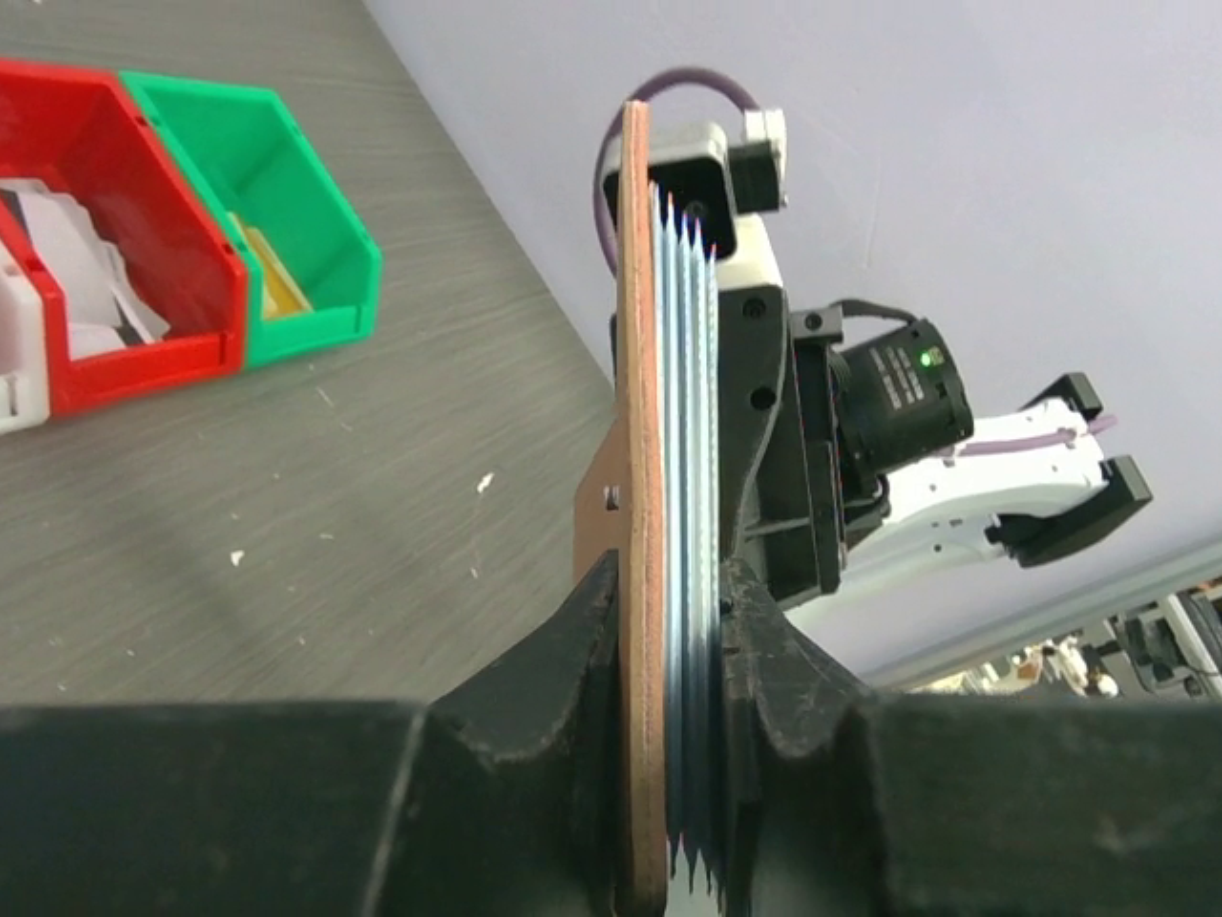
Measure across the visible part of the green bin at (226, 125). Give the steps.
Real size ≈ 18.4 cm
Edge pixels: (215, 84), (328, 347)
Size in the image = √((328 - 215)² + (347 - 84)²) = 286 px
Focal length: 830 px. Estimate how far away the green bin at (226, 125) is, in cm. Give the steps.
Distance = focal length × real size / size in the image = 830 × 18.4 / 286 = 53.4 cm
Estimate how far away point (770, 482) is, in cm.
25.9
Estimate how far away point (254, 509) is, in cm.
51.3
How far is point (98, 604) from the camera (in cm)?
41.7
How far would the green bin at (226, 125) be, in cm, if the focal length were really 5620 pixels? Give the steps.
Distance = focal length × real size / size in the image = 5620 × 18.4 / 286 = 361.6 cm
